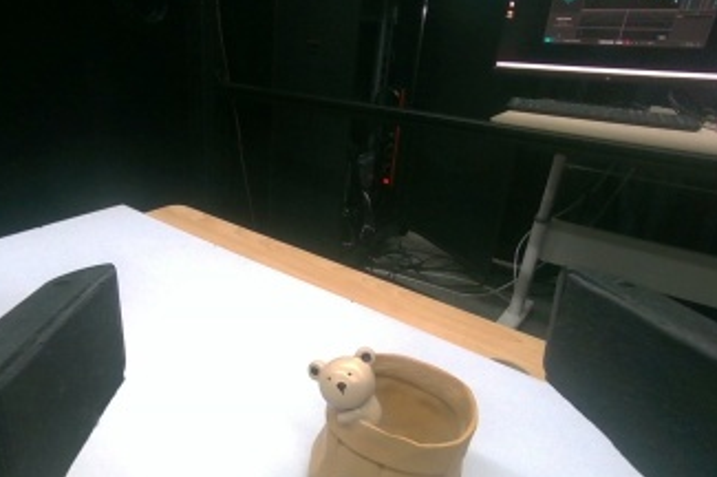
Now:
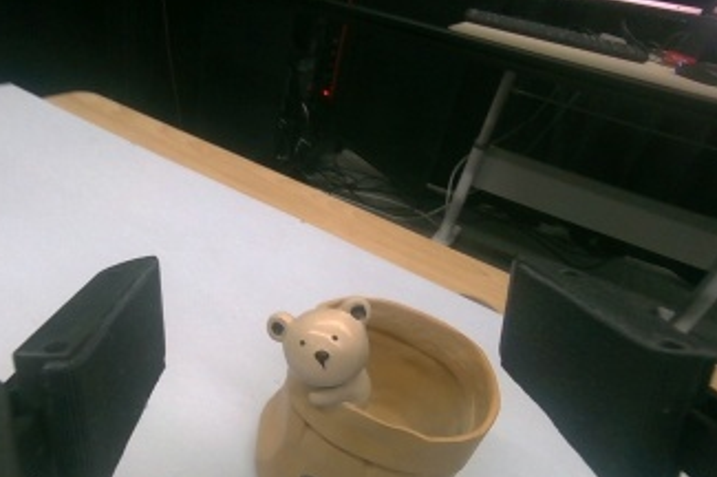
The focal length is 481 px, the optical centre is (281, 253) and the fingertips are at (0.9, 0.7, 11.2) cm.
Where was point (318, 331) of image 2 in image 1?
[339, 370]
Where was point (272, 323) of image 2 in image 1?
[311, 368]
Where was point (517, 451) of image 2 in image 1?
out of view
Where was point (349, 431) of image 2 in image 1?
[366, 442]
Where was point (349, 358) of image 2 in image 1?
[360, 387]
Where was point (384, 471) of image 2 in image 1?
[394, 472]
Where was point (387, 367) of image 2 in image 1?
[408, 408]
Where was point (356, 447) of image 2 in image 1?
[372, 453]
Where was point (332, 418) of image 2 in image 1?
[354, 433]
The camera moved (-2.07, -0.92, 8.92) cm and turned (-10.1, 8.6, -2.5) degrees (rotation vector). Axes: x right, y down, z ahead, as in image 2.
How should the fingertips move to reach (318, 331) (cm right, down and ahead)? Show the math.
Match in image 1: (339, 370)
Lens distortion: small
Corrected for the turn = (339, 370) rotated by (10.1, -8.6, 2.5) degrees = (263, 283)
Shift in x = 263 − 318 = -55 px
Pixels from centre = 263 − 281 = -18 px
Depth = (focal length × move right − pixels from centre × move ahead) / shift = (481 × (-2.07) − (-18) × 8.92) / (-55) = (-995.67 − (-160.56)) / (-55) = -835.11 / (-55) = 15.2 cm
Right of the camera = (x − centre x) × depth / focal length = (318 − 281) × 15.2 / 481 = 1.2 cm
Down from the camera = (y − centre y) × depth / focal length = (331 − 253) × 15.2 / 481 = 2.5 cm
From the fingertips = (right, down, depth) − fingertips = (1.2, 2.5, 15.2) − (0.9, 0.7, 11.2) = (0.3, 1.8, 4.0) cm
Between the fingers? no
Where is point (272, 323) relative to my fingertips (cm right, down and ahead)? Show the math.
Match in image 1: (311, 368)
Lens distortion: small
Corrected for the turn = (311, 368) rotated by (10.1, -8.6, 2.5) degrees = (236, 281)
Shift in y = 281 − 323 = -42 px
Pixels from centre = 281 − 253 = 28 px
Depth = (focal length × move down − pixels from centre × move ahead) / shift = (481 × (-0.92) − 28 × 8.92) / (-42) = (-442.52 − 249.76) / (-42) = -692.28 / (-42) = 16.5 cm
Right of the camera = (x − centre x) × depth / focal length = (272 − 281) × 16.5 / 481 = -0.3 cm
Down from the camera = (y − centre y) × depth / focal length = (323 − 253) × 16.5 / 481 = 2.4 cm
From the fingertips = (right, down, depth) − fingertips = (-0.3, 2.4, 16.5) − (0.9, 0.7, 11.2) = (-1.2, 1.7, 5.3) cm
Between the fingers? no
